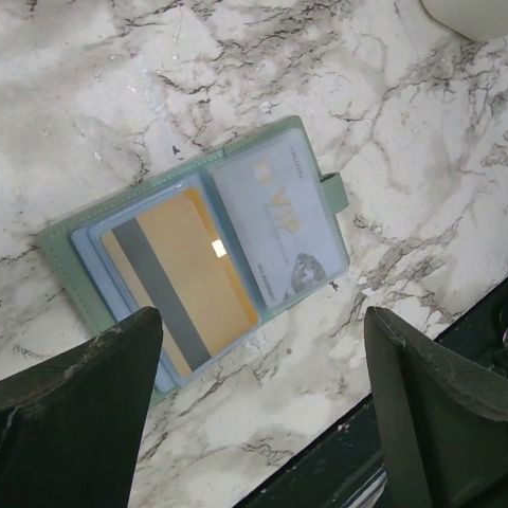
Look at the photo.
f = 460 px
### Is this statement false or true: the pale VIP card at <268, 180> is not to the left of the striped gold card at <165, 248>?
true

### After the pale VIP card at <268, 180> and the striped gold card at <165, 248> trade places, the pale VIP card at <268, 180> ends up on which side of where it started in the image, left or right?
left

